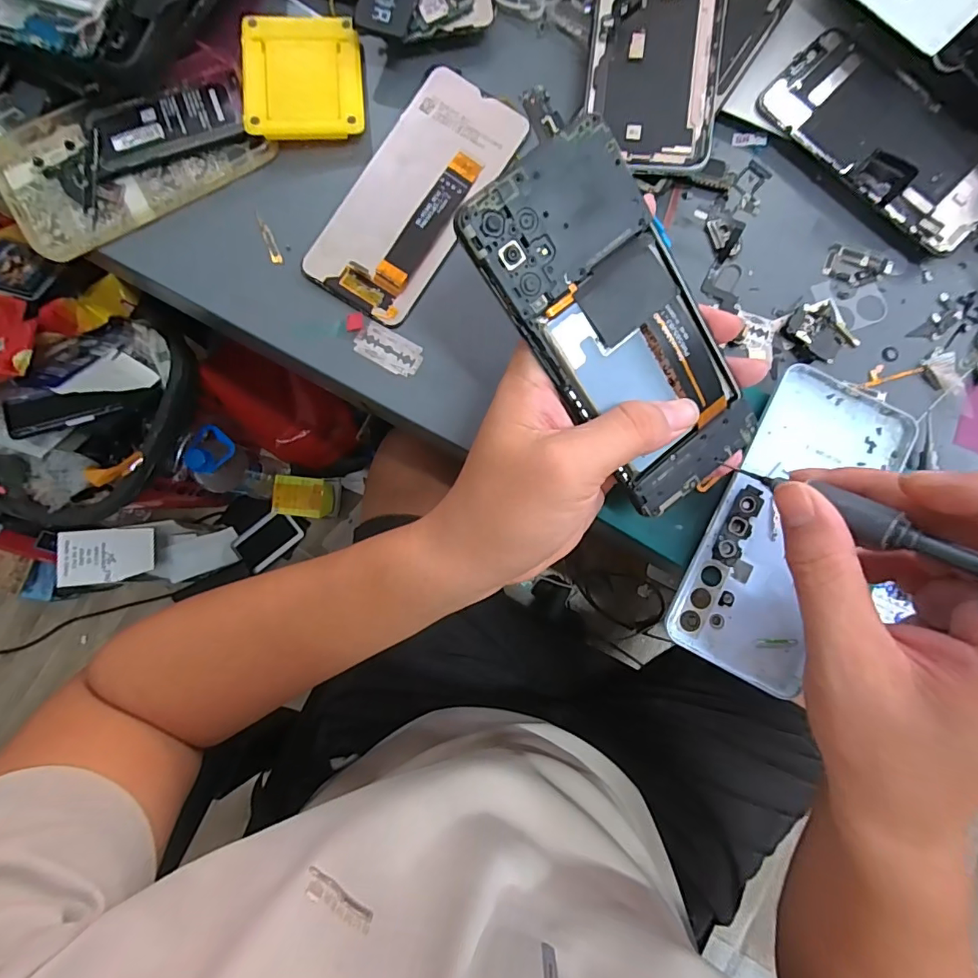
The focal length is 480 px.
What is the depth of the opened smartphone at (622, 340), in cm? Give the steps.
Edge pixels: (515, 160), (710, 482)
Actual span across the line of sight: about 16.3 cm
Apparent span = sqrt((710 - 515)^2 + (482 - 160)^2) = 376 px
Depth = focal length * actual span / apparent span = 480 * 16.3 / 376 = 20.8 cm
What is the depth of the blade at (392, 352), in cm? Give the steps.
Edge pixels: (357, 333), (419, 368)
Actual span across the line of sight: about 4.3 cm
Apparent span = sqrt((419 - 357)^2 + (368 - 333)^2) = 71 px
Depth = focal length * actual span / apparent span = 480 * 4.3 / 71 = 29.1 cm
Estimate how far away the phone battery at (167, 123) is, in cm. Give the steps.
Edge pixels: (94, 148), (241, 107)
Actual span across the line of sight: about 9.3 cm
Apparent span = sqrt((241 - 94)^2 + (148 - 107)^2) = 153 px
Depth = focal length * actual span / apparent span = 480 * 9.3 / 153 = 29.2 cm
